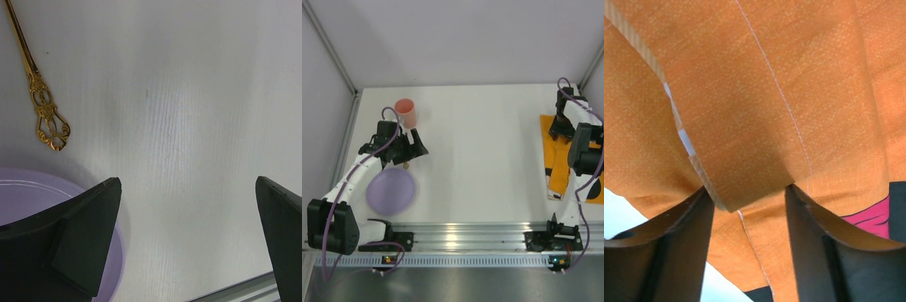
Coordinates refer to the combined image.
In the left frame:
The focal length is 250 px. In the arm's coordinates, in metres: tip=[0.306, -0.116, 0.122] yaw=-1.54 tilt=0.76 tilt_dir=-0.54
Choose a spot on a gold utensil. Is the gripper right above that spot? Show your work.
Gold utensil: at (44, 113)
Spot straight below the gripper: (139, 146)
Error right in the picture ≈ -0.078 m
Error up in the picture ≈ 0.036 m
Picture right, in the arm's axes = (cos(yaw), sin(yaw)) = (cos(-1.54), sin(-1.54)) = (0.031, -1.000)
Picture up, in the arm's axes = (-sin(yaw), cos(yaw)) = (1.000, 0.031)
Move = error right · picture right + error up · picture up = -0.078 · (0.031, -1.000) + 0.036 · (1.000, 0.031) = (0.034, 0.079) m
Goal = tip + move = (0.306, -0.116) + (0.034, 0.079) = (0.340, -0.037) m
Distance to move = √(0.034² + 0.079²) = 0.086 m
Lined up (within 0.02 m)? 0.086 ≥ 0.02, so no
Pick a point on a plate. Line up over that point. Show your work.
Plate: at (19, 202)
Spot straight below the gripper: (139, 146)
Error right in the picture ≈ -0.106 m
Error up in the picture ≈ -0.036 m
Picture right, in the arm's axes = (cos(yaw), sin(yaw)) = (cos(-1.54), sin(-1.54)) = (0.031, -1.000)
Picture up, in the arm's axes = (-sin(yaw), cos(yaw)) = (1.000, 0.031)
Move = error right · picture right + error up · picture up = -0.106 · (0.031, -1.000) + (-0.036) · (1.000, 0.031) = (-0.039, 0.105) m
Goal = tip + move = (0.306, -0.116) + (-0.039, 0.105) = (0.267, -0.011) m
Distance to move = √((-0.039)² + 0.105²) = 0.112 m
Already lined up (within 0.02 m)? 0.112 ≥ 0.02, so no
